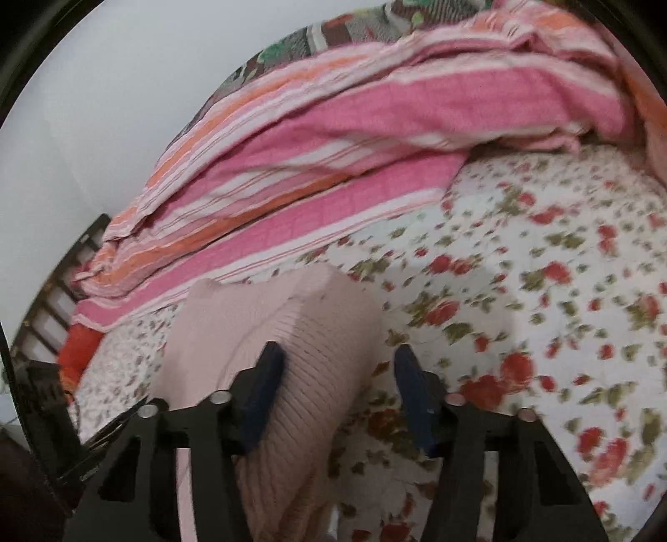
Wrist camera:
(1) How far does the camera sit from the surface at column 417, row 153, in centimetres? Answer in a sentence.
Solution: The surface at column 417, row 153 is at a depth of 26.3 cm.
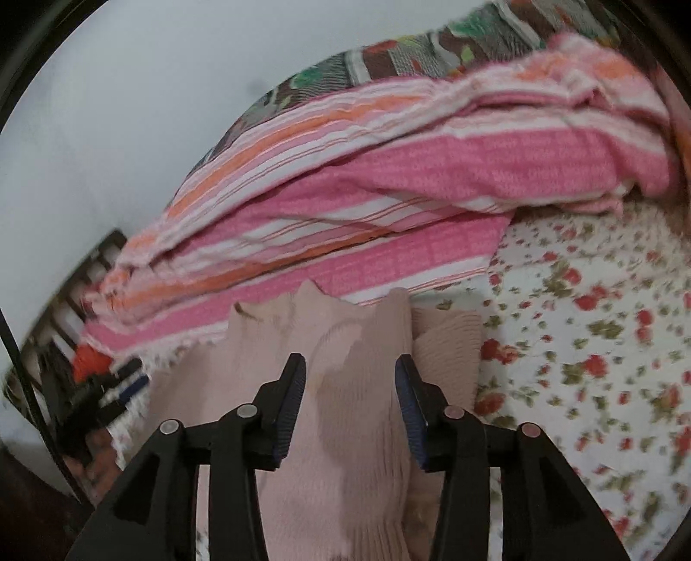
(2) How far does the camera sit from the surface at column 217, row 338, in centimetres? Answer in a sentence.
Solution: The surface at column 217, row 338 is at a depth of 36.5 cm.
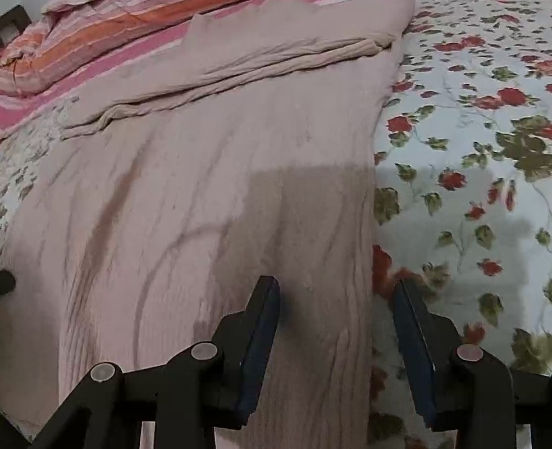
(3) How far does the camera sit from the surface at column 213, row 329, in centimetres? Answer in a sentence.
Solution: The surface at column 213, row 329 is at a depth of 13.1 cm.
